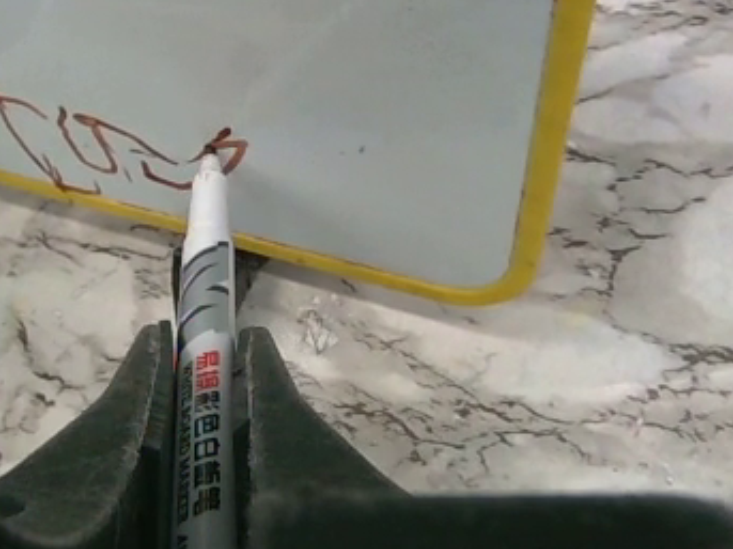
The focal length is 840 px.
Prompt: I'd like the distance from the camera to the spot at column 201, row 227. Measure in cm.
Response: 16.0 cm

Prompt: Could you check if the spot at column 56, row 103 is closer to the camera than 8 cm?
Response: no

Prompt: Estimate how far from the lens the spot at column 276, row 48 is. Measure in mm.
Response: 158 mm

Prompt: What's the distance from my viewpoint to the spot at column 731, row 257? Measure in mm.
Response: 216 mm

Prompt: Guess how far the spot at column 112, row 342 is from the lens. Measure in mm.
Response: 237 mm

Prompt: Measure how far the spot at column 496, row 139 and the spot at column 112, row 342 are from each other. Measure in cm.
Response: 13.4 cm

